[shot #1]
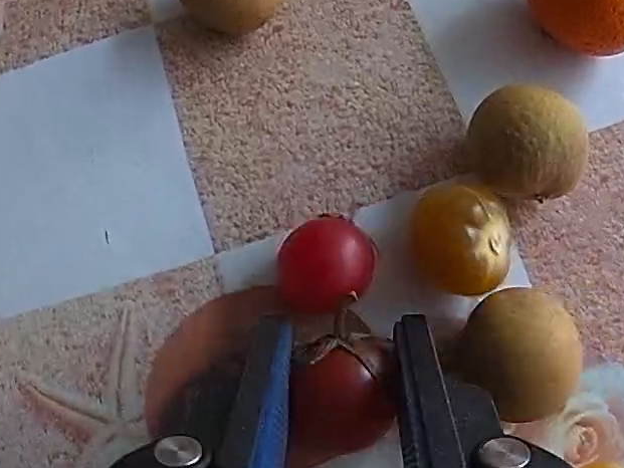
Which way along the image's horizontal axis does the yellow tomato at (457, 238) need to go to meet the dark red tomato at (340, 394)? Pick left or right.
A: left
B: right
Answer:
A: left
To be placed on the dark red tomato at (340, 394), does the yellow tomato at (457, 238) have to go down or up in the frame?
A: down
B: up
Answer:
A: down
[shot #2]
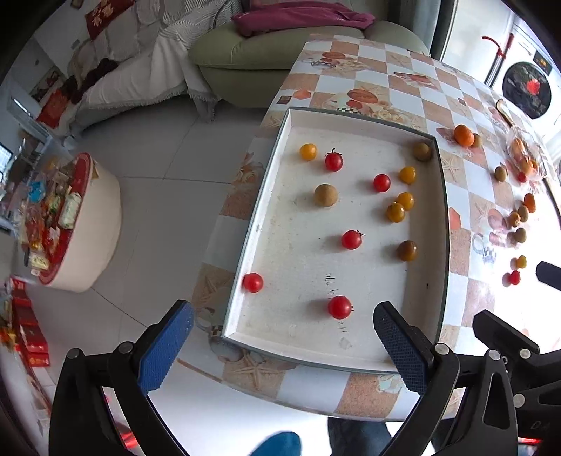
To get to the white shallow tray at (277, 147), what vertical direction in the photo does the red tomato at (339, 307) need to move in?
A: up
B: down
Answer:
A: up
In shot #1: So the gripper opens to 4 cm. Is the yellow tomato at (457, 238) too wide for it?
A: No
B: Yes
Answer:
A: No
